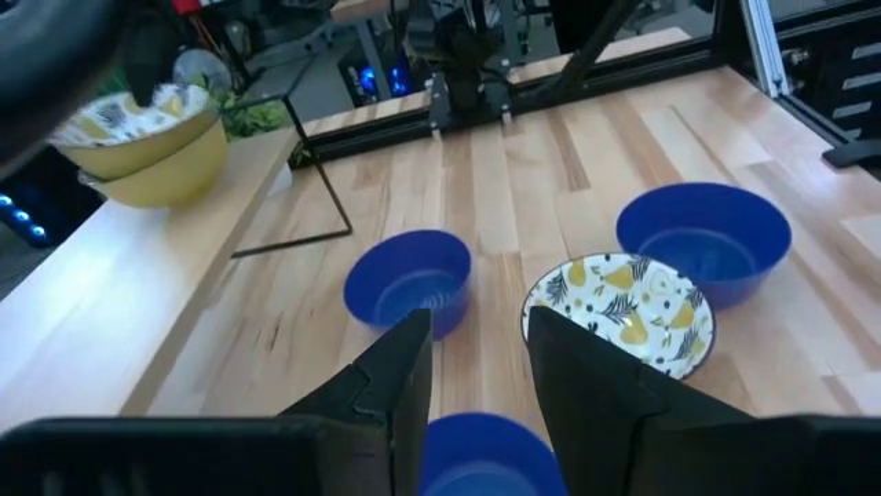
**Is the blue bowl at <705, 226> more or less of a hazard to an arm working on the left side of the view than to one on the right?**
Less

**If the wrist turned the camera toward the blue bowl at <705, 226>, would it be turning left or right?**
Right

